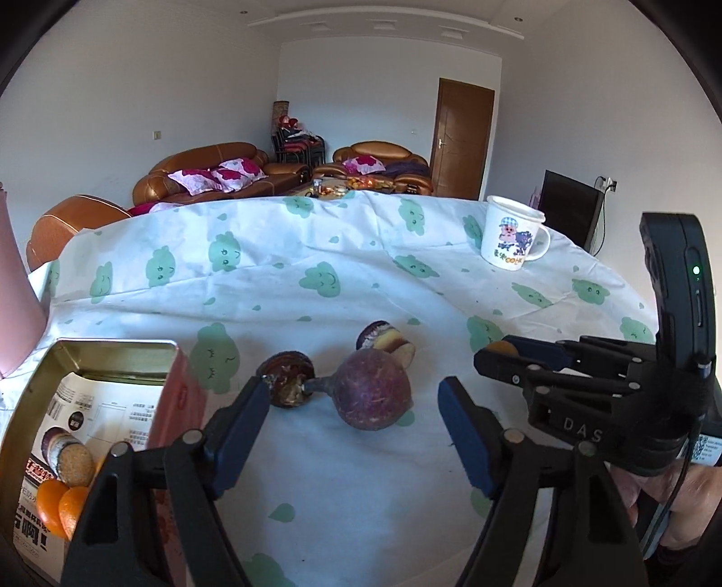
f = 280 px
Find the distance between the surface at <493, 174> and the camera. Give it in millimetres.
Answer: 3435 mm.
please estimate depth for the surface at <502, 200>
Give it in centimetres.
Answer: 38.2 cm.
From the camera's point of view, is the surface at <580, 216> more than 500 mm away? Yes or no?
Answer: Yes.
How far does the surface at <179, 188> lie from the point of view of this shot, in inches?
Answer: 73.7 in.
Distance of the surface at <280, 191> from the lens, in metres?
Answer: 2.694 m.
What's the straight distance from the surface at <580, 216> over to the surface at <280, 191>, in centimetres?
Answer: 272.5 cm.
